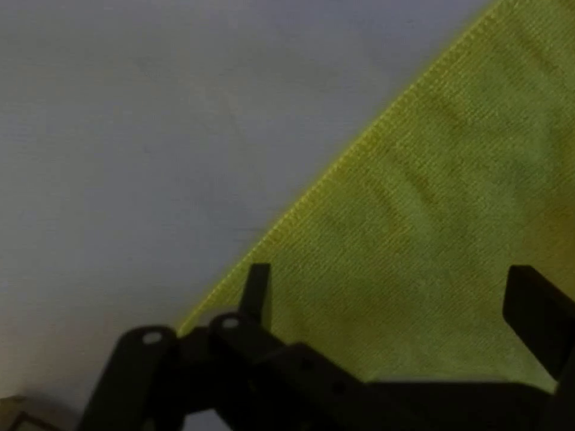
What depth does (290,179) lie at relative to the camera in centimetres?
16.9

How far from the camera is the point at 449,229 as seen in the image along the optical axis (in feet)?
0.567

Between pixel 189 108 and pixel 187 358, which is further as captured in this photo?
pixel 189 108

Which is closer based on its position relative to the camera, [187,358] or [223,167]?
[187,358]

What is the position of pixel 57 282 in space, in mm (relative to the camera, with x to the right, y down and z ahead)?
(-94, 28, 185)

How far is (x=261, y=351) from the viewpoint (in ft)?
0.335

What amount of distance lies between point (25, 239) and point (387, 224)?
0.143 metres

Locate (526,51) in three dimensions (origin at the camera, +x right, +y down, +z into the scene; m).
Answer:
(0.083, -0.057, 0.149)

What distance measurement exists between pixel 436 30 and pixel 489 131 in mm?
41

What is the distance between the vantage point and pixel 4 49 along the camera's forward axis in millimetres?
152

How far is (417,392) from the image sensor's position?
9.2cm

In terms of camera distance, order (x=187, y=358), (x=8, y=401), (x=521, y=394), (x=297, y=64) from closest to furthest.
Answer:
(x=521, y=394), (x=187, y=358), (x=297, y=64), (x=8, y=401)

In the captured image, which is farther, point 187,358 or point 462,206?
point 462,206

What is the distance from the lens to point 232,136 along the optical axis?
16.3 centimetres

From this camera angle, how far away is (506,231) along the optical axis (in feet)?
0.568

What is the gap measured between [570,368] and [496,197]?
9.1 cm

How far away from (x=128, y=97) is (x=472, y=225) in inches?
5.44

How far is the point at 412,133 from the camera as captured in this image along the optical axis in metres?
0.161

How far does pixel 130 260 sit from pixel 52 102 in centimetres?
6.5

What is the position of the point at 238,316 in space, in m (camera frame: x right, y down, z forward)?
(-0.013, 0.027, 0.119)

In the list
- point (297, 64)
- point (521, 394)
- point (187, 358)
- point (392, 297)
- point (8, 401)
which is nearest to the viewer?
point (521, 394)

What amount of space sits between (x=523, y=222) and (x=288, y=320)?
0.342 feet

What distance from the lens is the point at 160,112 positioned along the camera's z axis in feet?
0.524
